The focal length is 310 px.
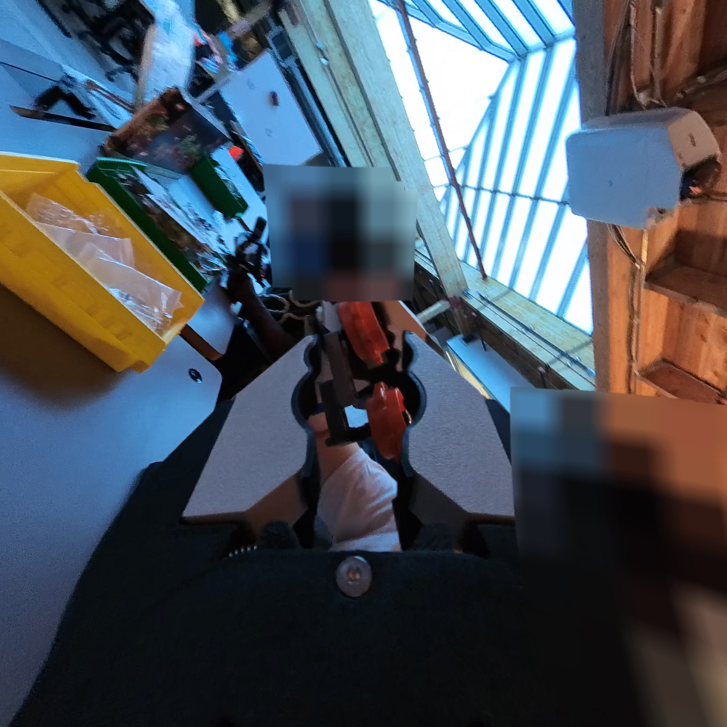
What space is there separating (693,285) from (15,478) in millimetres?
3655

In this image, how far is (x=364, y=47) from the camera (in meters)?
4.780

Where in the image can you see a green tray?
[157, 220]

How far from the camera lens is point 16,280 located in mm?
390

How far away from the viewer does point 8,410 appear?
1.078 ft

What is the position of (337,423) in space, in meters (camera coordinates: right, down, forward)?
(-0.014, 0.032, 0.165)

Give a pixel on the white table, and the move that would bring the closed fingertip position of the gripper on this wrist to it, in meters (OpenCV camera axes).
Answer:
[78, 452], offset (-0.342, 0.122, 0.215)

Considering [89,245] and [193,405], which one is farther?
[193,405]

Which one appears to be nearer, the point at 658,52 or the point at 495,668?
the point at 495,668

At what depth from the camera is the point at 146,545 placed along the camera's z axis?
5.8cm

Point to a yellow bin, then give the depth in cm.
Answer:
(78,283), 39.8 cm

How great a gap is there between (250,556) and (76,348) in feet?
1.802

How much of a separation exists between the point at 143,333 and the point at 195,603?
1.636 feet

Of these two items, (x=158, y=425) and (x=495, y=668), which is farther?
(x=158, y=425)

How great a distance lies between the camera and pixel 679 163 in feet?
4.490

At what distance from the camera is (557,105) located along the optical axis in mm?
4716

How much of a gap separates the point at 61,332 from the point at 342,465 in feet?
1.657

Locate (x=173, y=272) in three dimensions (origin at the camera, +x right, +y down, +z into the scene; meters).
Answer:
(-0.367, -0.175, 0.588)

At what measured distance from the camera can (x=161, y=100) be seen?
2.505 ft

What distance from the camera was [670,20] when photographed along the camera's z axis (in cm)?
165.7
